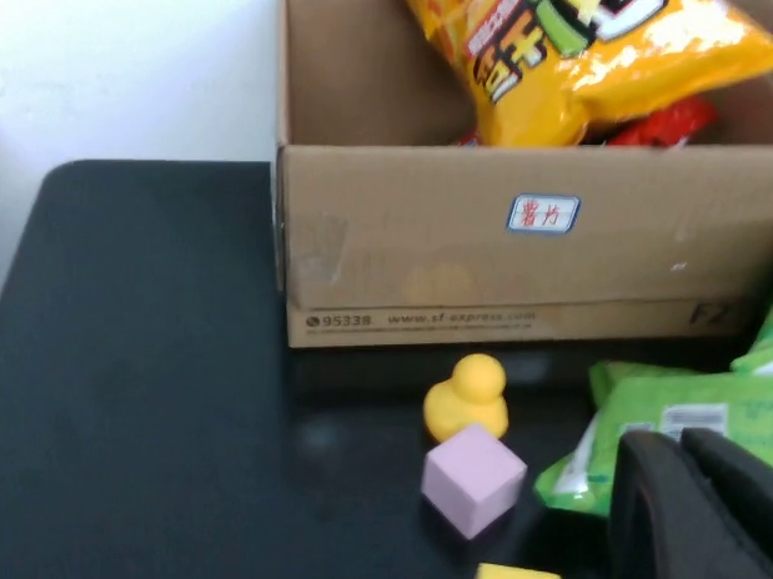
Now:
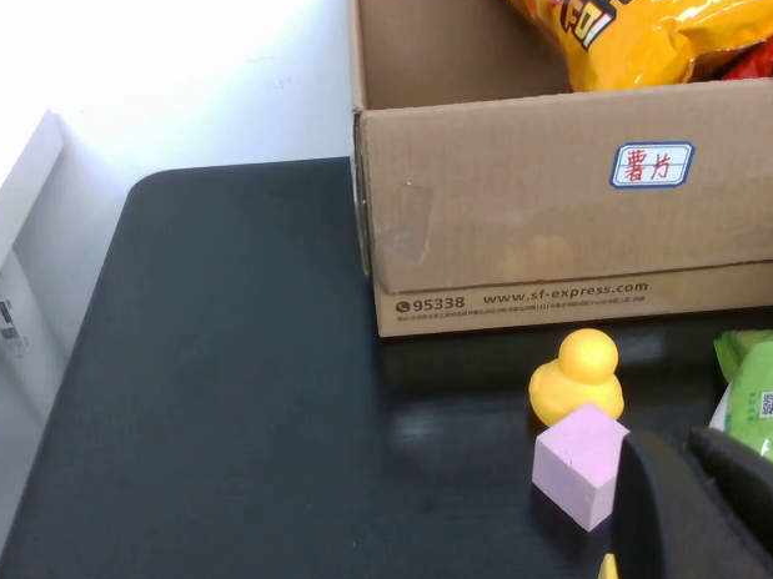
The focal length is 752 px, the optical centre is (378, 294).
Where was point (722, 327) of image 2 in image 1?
[597, 355]
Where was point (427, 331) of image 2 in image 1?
[335, 344]
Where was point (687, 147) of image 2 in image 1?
[575, 200]
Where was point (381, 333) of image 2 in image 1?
[291, 344]
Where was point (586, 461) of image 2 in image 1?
[470, 476]
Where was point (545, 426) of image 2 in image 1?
[436, 441]
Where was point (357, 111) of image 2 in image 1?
[281, 145]
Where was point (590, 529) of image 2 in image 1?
[470, 538]
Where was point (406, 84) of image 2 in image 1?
[329, 100]
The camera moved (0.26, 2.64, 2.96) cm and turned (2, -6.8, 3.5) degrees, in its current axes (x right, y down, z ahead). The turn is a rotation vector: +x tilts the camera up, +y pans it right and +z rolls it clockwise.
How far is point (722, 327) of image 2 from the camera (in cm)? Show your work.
Same point in image 1: (597, 355)
Lens distortion: small
Without the rotation = (597, 355) rotated by (-2, 6.8, -3.5) degrees = (703, 368)
Parallax in y = 368 - 327 = 41 px
Pixels from centre = 368 - 294 = 74 px
Depth = (focal length * move down - pixels from centre * move ahead) / parallax = (752 * 2.64 - 74 * 2.96) / 41 = (1985.28 - 219.04) / 41 = 1766.24 / 41 = 43.1 cm
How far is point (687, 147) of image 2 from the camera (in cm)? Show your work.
Same point in image 1: (575, 200)
Lens distortion: small
Without the rotation = (575, 200) rotated by (-2, 6.8, -3.5) degrees = (667, 208)
Parallax in y = 208 - 147 = 61 px
Pixels from centre = 208 - 294 = -86 px
Depth = (focal length * move down - pixels from centre * move ahead) / parallax = (752 * 2.64 - (-86) * 2.96) / 61 = (1985.28 - (-254.56)) / 61 = 2239.84 / 61 = 36.7 cm
